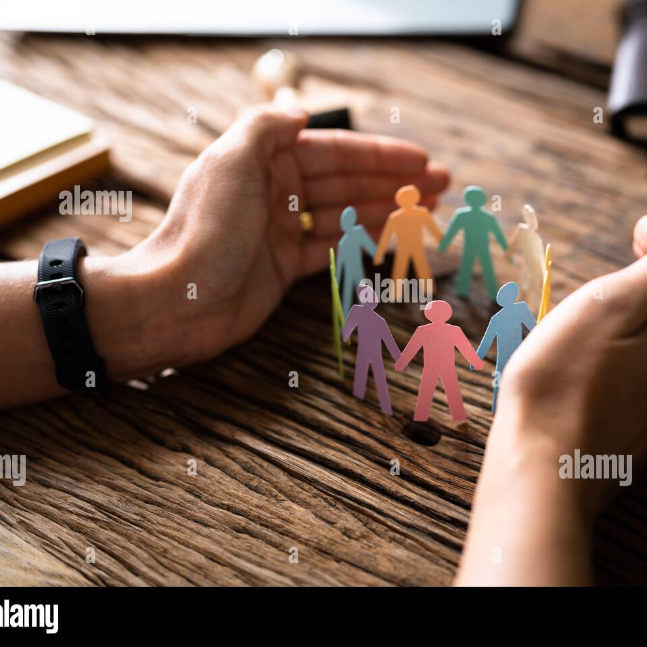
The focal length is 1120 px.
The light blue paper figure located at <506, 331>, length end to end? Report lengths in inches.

2.1 inches.

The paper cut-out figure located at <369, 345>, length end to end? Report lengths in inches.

2.1 inches.

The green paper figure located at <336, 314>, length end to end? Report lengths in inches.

2.2 inches.

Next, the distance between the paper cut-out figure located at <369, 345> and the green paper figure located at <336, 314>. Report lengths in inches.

0.9 inches.

